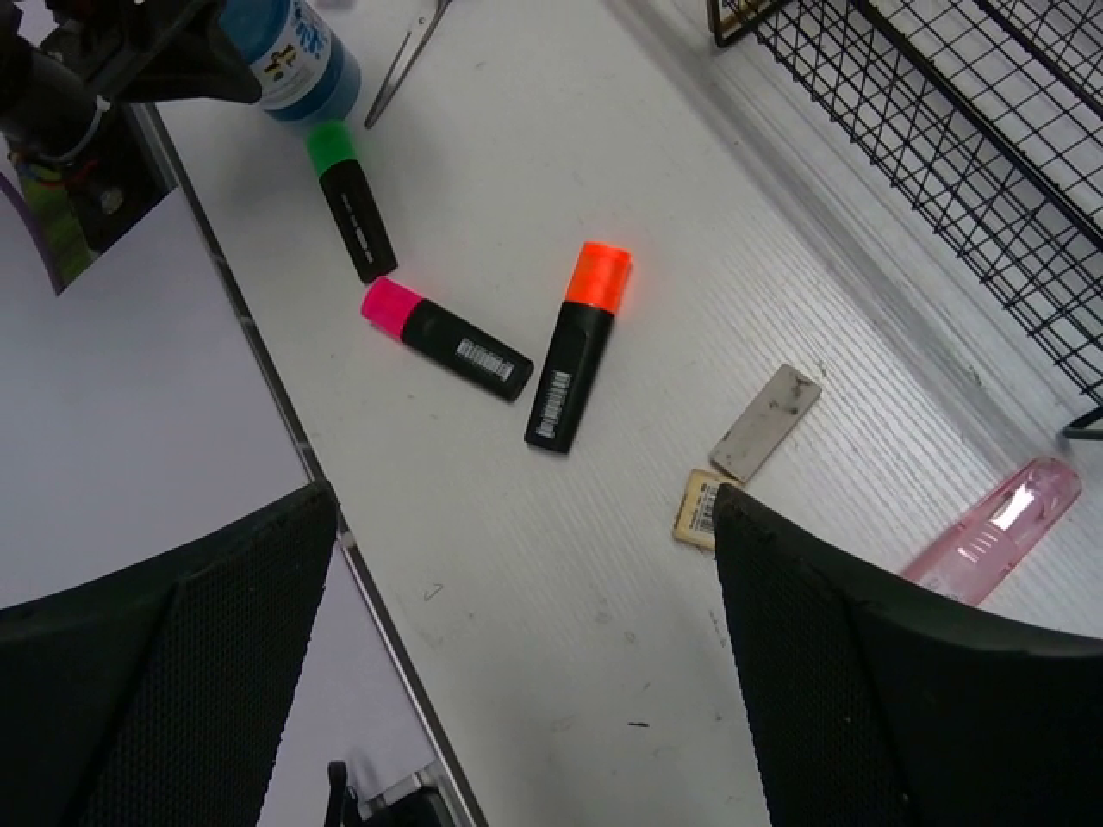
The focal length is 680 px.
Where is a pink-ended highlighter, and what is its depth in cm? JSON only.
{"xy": [445, 338], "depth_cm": 35.5}
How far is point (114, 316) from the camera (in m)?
0.460
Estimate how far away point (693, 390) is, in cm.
32.2
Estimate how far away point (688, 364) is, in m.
0.325
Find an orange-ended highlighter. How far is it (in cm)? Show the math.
Location: (581, 343)
Opposite edges: (541, 448), (611, 244)
Apparent size = √((611 - 541)² + (448 - 244)²) = 216 px
Physical size ≈ 10.6 cm
Depth = focal length · physical size / apparent size = 680 · 10.6 / 216 = 33.4 cm
